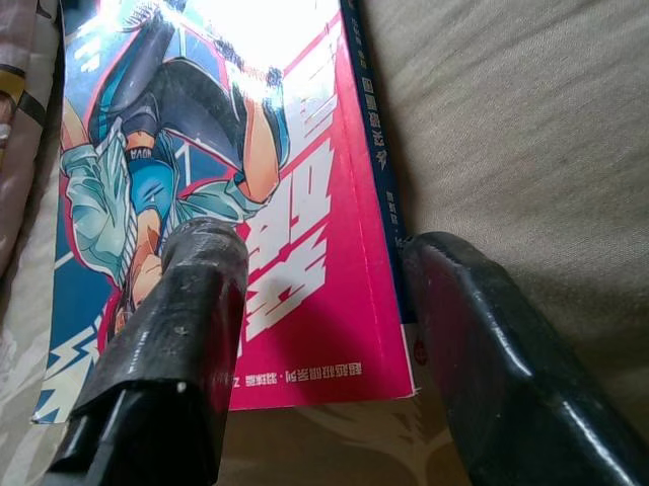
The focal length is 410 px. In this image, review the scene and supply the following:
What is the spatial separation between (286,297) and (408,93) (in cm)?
6.7

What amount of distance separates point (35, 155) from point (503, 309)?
28.8 centimetres

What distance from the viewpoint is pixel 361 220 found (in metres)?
0.107

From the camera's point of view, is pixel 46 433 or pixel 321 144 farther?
pixel 46 433

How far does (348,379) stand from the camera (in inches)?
4.05

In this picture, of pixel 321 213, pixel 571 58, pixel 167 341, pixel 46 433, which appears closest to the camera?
pixel 167 341

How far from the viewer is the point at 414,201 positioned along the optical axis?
0.354 feet

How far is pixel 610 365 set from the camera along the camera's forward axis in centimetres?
8.5

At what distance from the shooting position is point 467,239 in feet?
0.323

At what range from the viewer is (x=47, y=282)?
22.2 centimetres

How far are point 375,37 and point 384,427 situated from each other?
114mm

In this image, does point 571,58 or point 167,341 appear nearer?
point 167,341

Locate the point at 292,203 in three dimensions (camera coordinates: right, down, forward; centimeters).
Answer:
(-0.8, -1.1, 12.2)

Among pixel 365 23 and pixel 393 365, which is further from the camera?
pixel 365 23

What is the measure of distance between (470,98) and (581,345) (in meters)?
0.063

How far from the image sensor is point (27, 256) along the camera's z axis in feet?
0.786

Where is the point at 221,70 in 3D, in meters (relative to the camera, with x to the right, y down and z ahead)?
(-0.036, -0.062, 0.149)

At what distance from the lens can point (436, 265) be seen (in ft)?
0.300

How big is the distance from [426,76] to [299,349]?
0.082 metres

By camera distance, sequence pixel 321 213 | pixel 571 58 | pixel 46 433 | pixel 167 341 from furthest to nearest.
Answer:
1. pixel 46 433
2. pixel 321 213
3. pixel 571 58
4. pixel 167 341

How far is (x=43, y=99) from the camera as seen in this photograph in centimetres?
25.1

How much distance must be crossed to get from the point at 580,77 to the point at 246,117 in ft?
0.318

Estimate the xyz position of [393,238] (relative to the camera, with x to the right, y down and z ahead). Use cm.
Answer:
(2.0, 0.0, 10.5)
